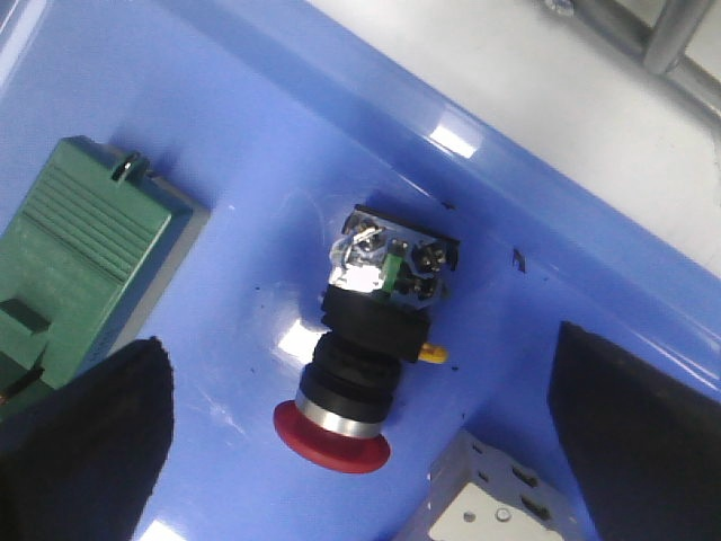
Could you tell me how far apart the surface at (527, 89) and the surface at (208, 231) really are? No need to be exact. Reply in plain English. distance from the surface at (527, 89) to the surface at (208, 231) is roughly 12 centimeters
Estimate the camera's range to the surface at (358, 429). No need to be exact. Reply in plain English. From the viewpoint of this photo, the surface at (358, 429) is 16 centimeters away.
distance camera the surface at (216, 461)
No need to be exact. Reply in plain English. The range from the camera to the surface at (216, 461) is 20 centimeters.
